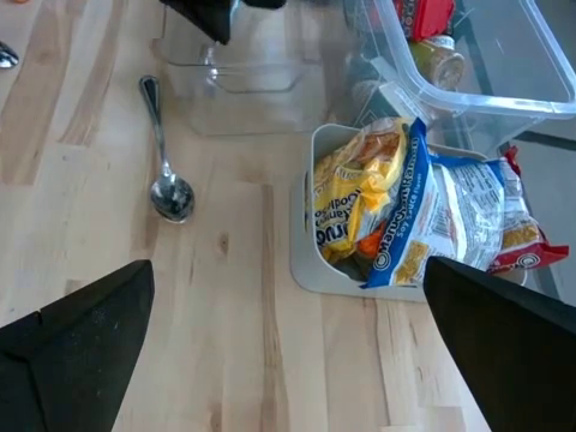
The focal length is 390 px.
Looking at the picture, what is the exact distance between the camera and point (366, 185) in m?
0.30

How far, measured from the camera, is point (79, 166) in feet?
1.14

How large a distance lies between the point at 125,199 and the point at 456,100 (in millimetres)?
291

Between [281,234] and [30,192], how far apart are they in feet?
0.75

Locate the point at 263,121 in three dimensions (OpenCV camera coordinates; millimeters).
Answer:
(-28, -104, 431)

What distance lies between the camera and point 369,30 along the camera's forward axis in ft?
1.40

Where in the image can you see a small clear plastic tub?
[228, 78]

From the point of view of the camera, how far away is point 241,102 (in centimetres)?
43.1

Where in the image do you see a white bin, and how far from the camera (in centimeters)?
(303, 259), 33.9 centimeters

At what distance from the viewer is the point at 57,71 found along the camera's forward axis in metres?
0.38

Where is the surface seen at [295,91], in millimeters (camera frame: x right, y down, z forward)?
(9, -147, 464)

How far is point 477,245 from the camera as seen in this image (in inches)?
12.30

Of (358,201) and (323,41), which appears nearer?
(358,201)

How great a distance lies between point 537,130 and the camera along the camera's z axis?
2081 millimetres

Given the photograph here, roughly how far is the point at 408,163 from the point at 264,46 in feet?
0.89

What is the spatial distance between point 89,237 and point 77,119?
12.4 centimetres

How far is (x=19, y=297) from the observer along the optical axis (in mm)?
288

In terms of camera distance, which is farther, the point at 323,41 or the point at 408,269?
the point at 323,41

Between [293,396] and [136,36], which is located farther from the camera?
[136,36]
